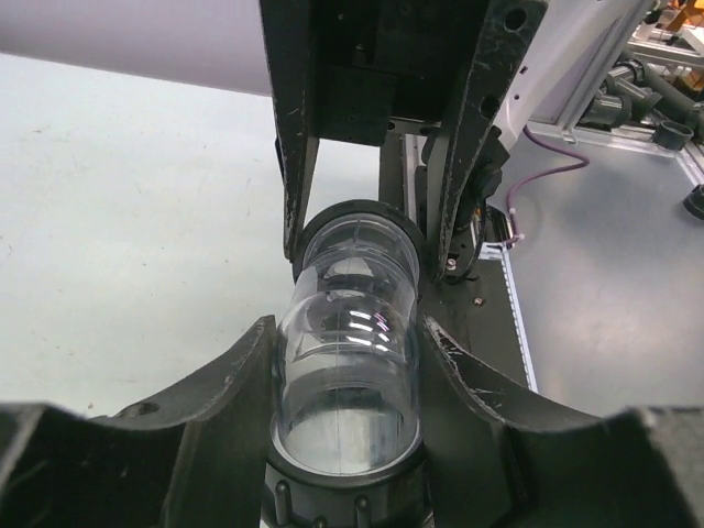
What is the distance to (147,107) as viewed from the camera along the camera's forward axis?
0.621 metres

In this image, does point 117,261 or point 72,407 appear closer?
point 72,407

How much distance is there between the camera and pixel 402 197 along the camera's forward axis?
0.590 m

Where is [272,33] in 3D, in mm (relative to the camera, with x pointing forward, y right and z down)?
(158, -30, -87)

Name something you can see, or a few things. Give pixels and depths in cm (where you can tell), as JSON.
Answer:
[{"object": "clear tube", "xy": [350, 362]}, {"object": "black ring", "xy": [354, 206]}, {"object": "dark ribbed collar", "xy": [341, 495], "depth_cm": 10.8}]

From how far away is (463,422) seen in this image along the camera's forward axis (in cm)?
7.9

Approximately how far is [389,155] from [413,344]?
1.781 feet

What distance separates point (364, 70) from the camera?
0.190 metres

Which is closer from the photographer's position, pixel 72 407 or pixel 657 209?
pixel 72 407

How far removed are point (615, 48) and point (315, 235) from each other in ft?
2.346

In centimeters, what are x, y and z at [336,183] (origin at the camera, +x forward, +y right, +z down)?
(58.2, -2.3, -11.6)

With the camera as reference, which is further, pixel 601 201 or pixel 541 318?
pixel 601 201

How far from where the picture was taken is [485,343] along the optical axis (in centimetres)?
45.1

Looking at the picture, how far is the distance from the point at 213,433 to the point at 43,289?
449mm

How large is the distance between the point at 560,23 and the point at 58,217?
21.97 inches

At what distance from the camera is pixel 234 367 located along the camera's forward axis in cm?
9.8

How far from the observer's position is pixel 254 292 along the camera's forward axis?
0.456m

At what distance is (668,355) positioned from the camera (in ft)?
1.578
